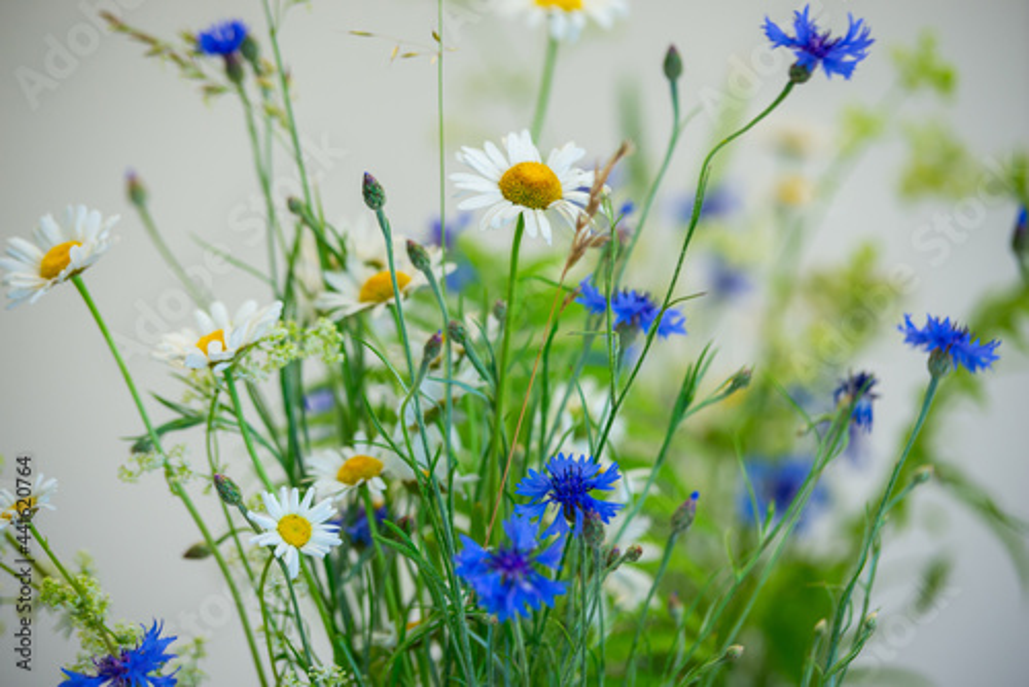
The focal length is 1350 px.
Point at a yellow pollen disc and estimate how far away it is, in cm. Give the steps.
Pixel: (531, 186)
Edges: (501, 182), (560, 190)
Apparent span = sqrt((560 - 501)^2 + (190 - 182)^2) = 60 px
Physical span ≈ 1.9 cm
Distance from the camera = focal length * physical span / apparent span = 1350 * 1.9 / 60 = 42.8 cm
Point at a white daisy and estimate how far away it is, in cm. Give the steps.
Pixel: (523, 184)
Edges: (451, 175), (587, 192)
Apparent span = sqrt((587 - 451)^2 + (192 - 175)^2) = 137 px
Physical span ≈ 4.4 cm
Distance from the camera = focal length * physical span / apparent span = 1350 * 4.4 / 137 = 43.4 cm
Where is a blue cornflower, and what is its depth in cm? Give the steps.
Pixel: (511, 570)
Edges: (459, 574), (556, 566)
Apparent span = sqrt((556 - 459)^2 + (574 - 566)^2) = 97 px
Physical span ≈ 2.8 cm
Distance from the camera = focal length * physical span / apparent span = 1350 * 2.8 / 97 = 39.0 cm
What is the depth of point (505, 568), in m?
0.39
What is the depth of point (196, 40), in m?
0.52
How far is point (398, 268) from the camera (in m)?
0.50
